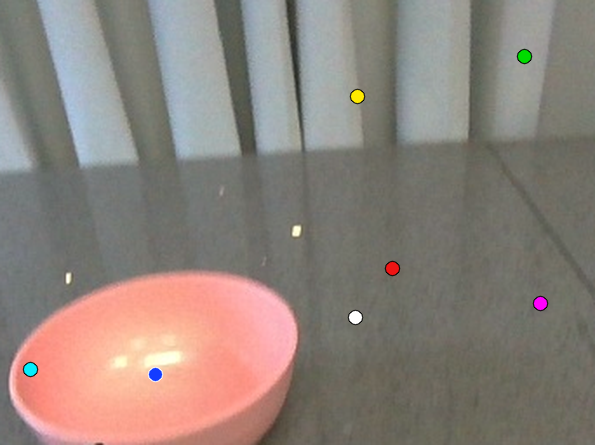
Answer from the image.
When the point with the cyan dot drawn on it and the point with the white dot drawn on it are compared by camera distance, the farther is the point with the white dot drawn on it.
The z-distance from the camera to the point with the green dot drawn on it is 27.1 inches.
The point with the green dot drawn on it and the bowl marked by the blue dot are 19.4 inches apart.
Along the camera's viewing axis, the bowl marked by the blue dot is 15.0 inches out.
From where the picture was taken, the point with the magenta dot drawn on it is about 17.2 inches away.
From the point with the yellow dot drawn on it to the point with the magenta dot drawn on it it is 13.3 inches.
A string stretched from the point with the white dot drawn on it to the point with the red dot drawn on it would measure 2.7 inches.
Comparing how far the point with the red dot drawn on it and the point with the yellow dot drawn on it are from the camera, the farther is the point with the yellow dot drawn on it.
